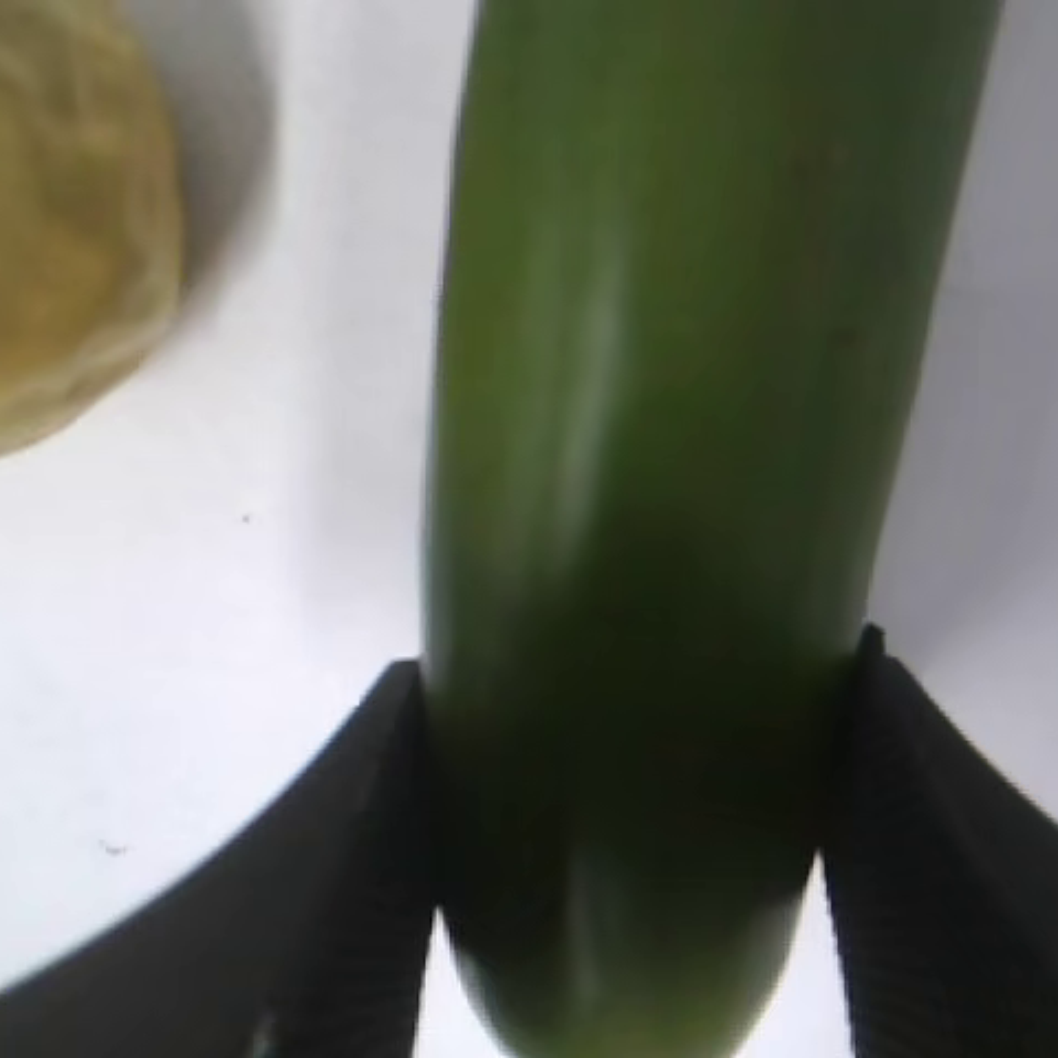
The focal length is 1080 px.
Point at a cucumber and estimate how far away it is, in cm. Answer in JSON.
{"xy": [702, 192], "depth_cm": 8.5}
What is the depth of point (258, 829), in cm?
8.2
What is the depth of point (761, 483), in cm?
9.2
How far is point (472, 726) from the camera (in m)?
0.101
